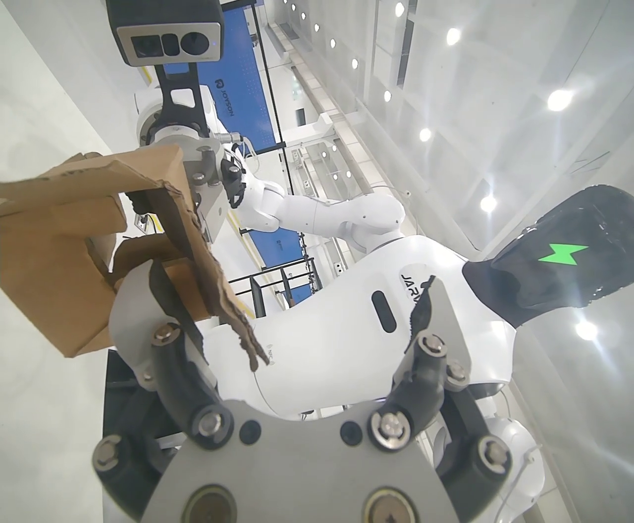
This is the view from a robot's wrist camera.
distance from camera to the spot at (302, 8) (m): 5.6
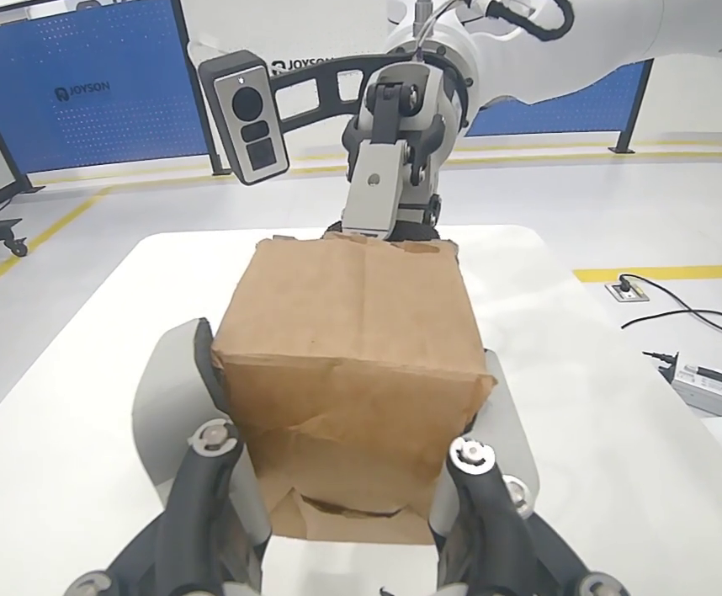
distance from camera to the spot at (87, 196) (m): 2.9
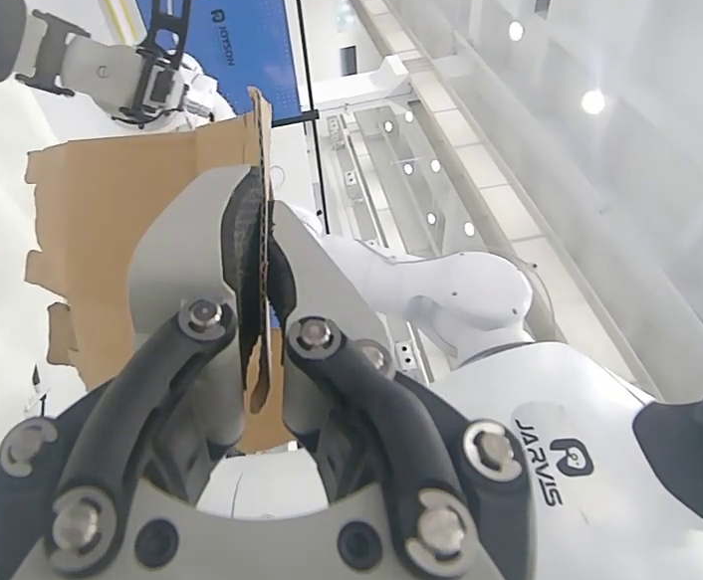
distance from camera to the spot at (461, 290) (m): 0.6
